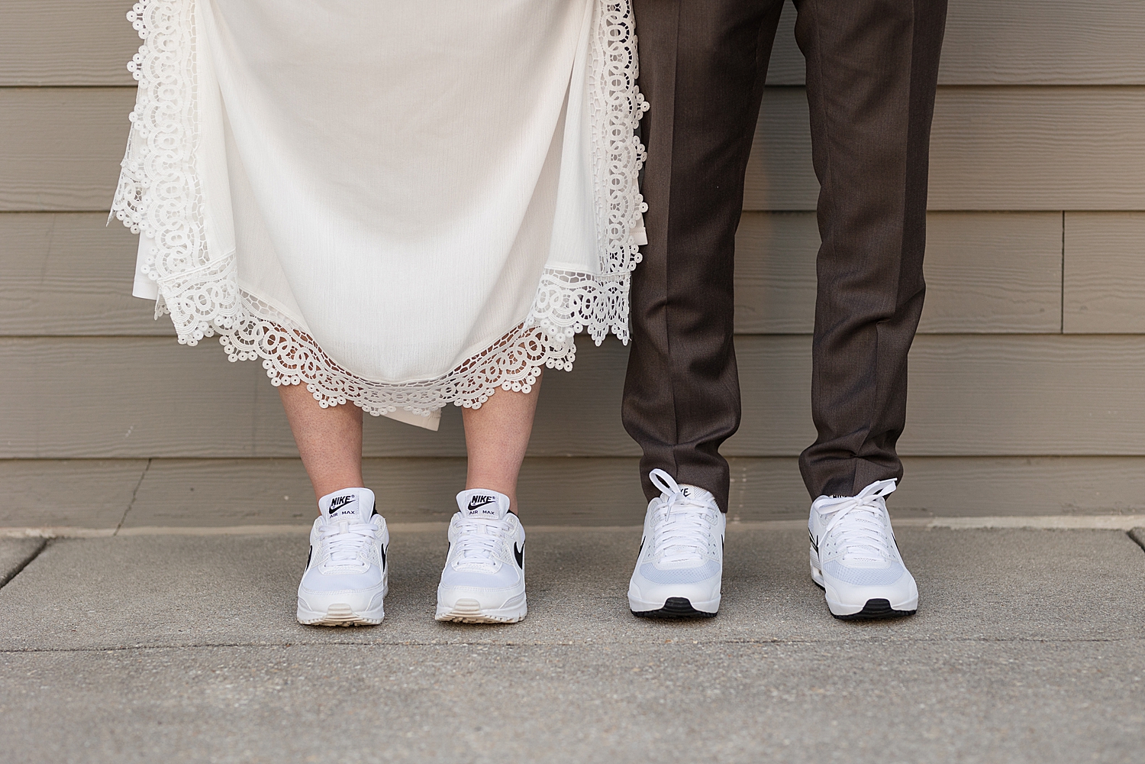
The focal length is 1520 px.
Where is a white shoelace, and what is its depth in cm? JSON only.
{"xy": [680, 522], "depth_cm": 195.9}
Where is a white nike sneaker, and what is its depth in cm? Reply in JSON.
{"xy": [679, 553], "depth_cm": 192.6}
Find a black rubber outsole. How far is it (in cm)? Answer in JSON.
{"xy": [675, 610], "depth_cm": 190.1}
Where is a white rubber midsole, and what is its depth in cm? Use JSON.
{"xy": [854, 606], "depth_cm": 188.2}
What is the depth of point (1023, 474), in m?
2.337
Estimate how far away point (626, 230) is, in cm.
194.9
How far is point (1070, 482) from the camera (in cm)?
233.2
